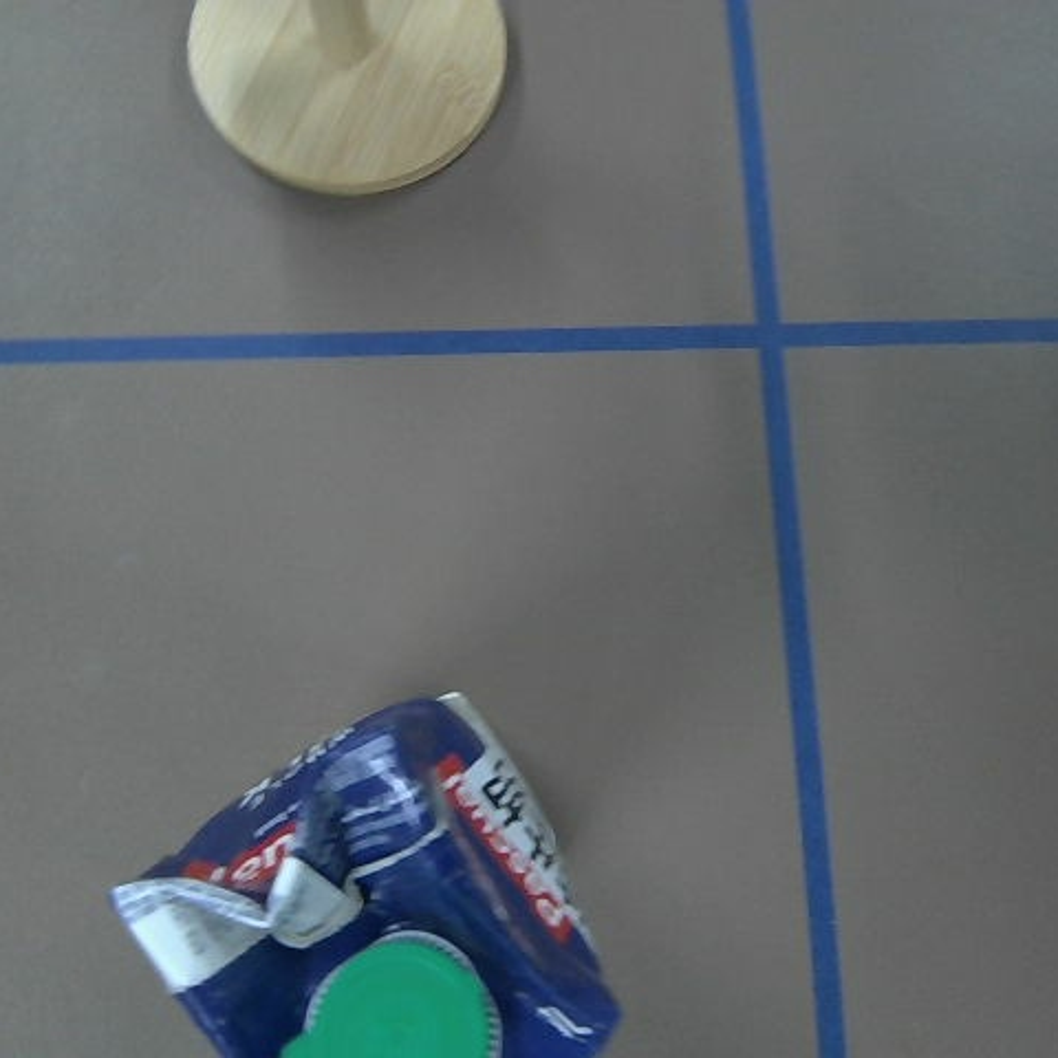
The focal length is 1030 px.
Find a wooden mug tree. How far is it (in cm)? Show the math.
Location: (349, 98)
Edge pixels: (199, 96), (497, 96)
Span in pixels = 497 - 199 = 298 px
Physical span ~ 11.8 cm
Depth = focal length * physical span / span in pixels = 1030 * 11.8 / 298 = 40.8 cm
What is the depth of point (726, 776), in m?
0.380
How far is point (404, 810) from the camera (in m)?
0.181
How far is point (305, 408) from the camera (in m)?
0.398
